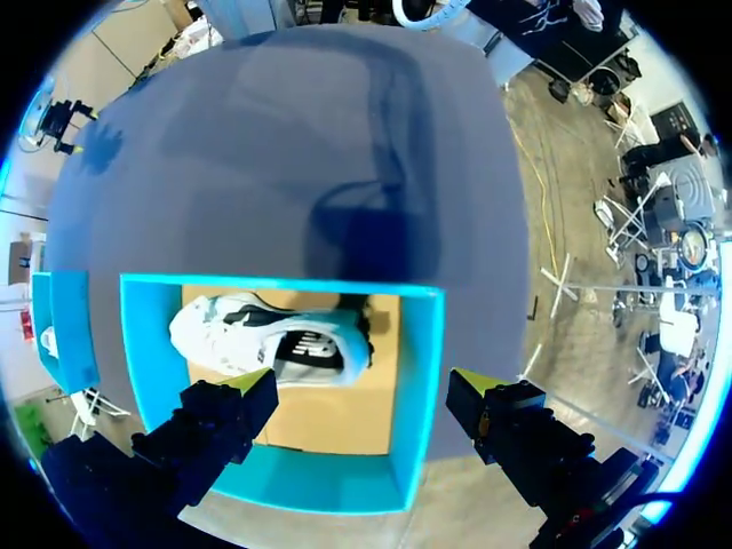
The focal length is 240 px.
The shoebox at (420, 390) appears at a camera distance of 23.1 cm.
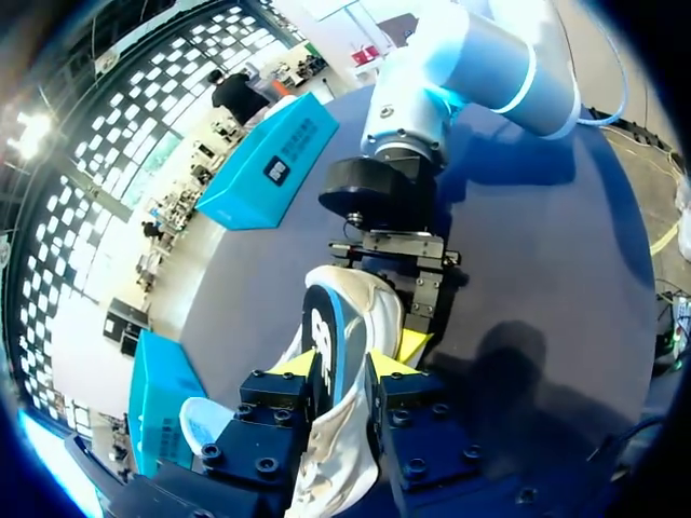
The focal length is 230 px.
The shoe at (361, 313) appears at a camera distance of 14.5 cm.
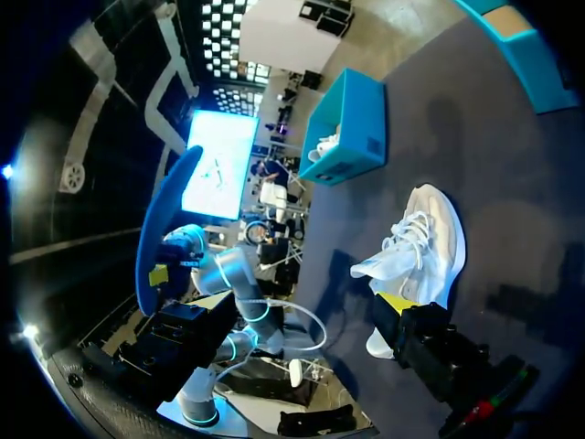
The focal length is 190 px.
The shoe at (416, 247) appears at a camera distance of 22.2 cm.
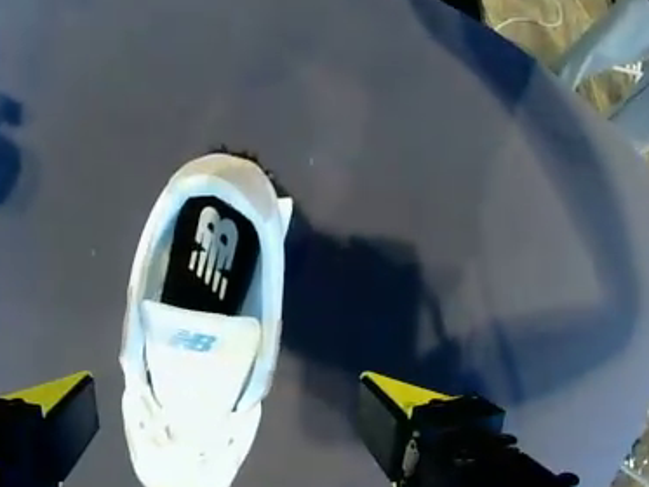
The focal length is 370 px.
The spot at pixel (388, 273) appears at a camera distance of 31.0 cm.
